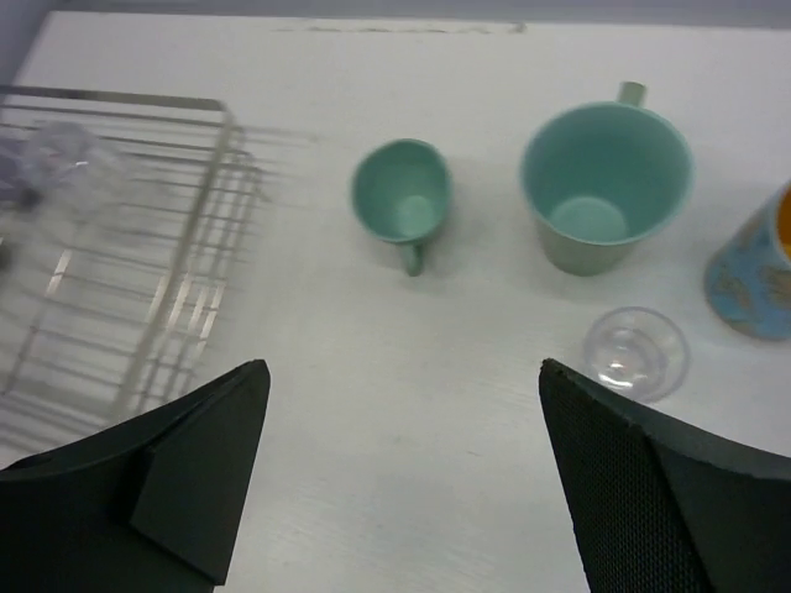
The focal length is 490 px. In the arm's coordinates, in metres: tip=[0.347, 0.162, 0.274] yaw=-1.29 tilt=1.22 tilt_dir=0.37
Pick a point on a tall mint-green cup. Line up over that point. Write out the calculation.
Tall mint-green cup: at (608, 169)
Going straight down, the gripper lands at: (483, 430)
Gap right in the image ≈ 0.110 m
Gap up in the image ≈ 0.187 m
Image right, in the arm's axes = (cos(yaw), sin(yaw)) = (cos(-1.29), sin(-1.29)) = (0.277, -0.961)
Image up, in the arm's axes = (-sin(yaw), cos(yaw)) = (0.961, 0.277)
Move = gap right * image right + gap up * image up = 0.110 * (0.277, -0.961) + 0.187 * (0.961, 0.277) = (0.210, -0.054) m
Goal = tip + move = (0.347, 0.162) + (0.210, -0.054) = (0.557, 0.108) m
Distance to move = sqrt(0.210^2 + (-0.054)^2) = 0.217 m
Lined up to begin with (within 0.02 m)? 0.217 >= 0.02, so no
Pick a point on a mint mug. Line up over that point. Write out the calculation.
Mint mug: at (402, 179)
Going straight down, the gripper lands at: (483, 430)
Gap right in the image ≈ -0.058 m
Gap up in the image ≈ 0.218 m
Image right, in the arm's axes = (cos(yaw), sin(yaw)) = (cos(-1.29), sin(-1.29)) = (0.277, -0.961)
Image up, in the arm's axes = (-sin(yaw), cos(yaw)) = (0.961, 0.277)
Move = gap right * image right + gap up * image up = -0.058 * (0.277, -0.961) + 0.218 * (0.961, 0.277) = (0.193, 0.116) m
Goal = tip + move = (0.347, 0.162) + (0.193, 0.116) = (0.540, 0.278) m
Distance to move = sqrt(0.193^2 + 0.116^2) = 0.225 m
Lined up to begin with (within 0.02 m)? 0.225 >= 0.02, so no
